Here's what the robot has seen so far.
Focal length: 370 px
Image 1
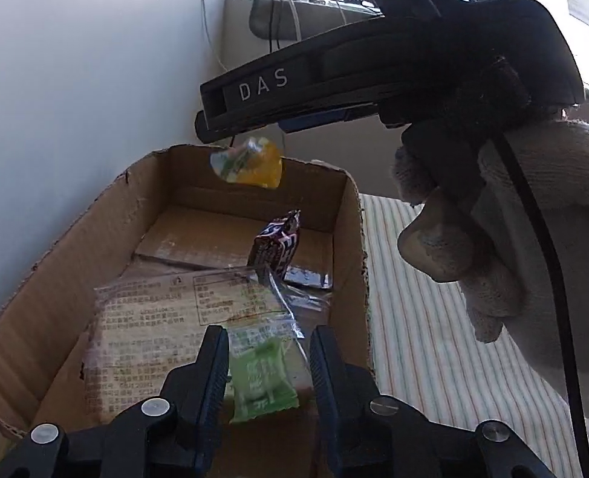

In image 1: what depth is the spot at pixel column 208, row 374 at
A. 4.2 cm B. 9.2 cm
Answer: B
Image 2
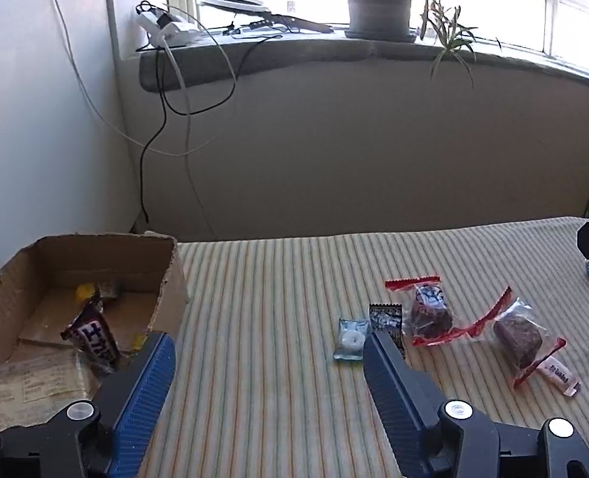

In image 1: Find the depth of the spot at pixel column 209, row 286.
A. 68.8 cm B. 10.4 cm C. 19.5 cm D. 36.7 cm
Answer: C
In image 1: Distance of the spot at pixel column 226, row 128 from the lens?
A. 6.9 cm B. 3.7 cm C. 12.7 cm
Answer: C
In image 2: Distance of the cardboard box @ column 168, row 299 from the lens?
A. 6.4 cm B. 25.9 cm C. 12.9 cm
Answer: B
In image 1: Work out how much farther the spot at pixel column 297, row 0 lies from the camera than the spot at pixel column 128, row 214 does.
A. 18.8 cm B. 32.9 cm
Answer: B
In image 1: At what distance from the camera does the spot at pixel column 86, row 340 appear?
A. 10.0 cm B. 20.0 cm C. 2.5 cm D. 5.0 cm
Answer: B
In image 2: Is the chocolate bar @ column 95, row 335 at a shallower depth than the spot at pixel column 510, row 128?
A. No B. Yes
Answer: B
